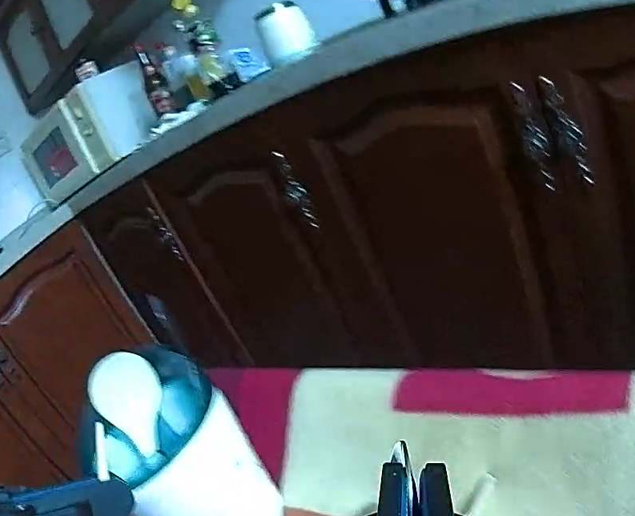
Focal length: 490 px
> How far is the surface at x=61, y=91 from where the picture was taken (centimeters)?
160.0 cm
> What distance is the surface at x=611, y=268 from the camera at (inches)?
23.5 in
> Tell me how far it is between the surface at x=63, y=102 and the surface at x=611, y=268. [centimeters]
148.5 cm
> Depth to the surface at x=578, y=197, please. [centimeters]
57.5 cm
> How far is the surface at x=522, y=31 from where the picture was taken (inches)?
19.9 in
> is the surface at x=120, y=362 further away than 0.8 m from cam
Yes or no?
No
